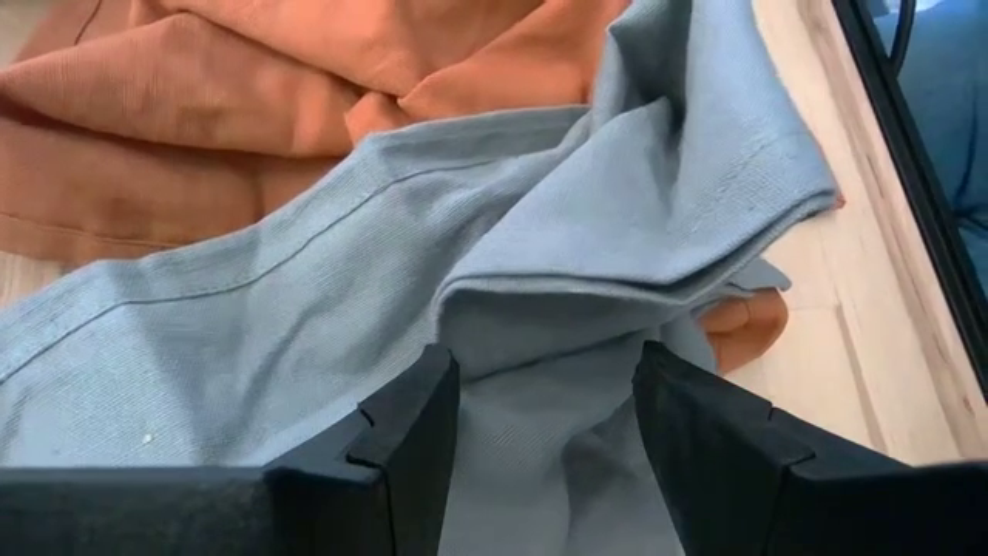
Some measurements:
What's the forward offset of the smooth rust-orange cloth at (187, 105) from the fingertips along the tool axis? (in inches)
2.1 inches along the approach axis.
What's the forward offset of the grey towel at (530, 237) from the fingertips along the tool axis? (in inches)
0.5 inches along the approach axis.
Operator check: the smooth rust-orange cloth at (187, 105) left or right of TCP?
The smooth rust-orange cloth at (187, 105)? left.
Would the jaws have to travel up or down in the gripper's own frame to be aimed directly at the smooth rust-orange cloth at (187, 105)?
The gripper should go up.
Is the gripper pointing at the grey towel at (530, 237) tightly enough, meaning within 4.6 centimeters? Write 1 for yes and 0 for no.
1
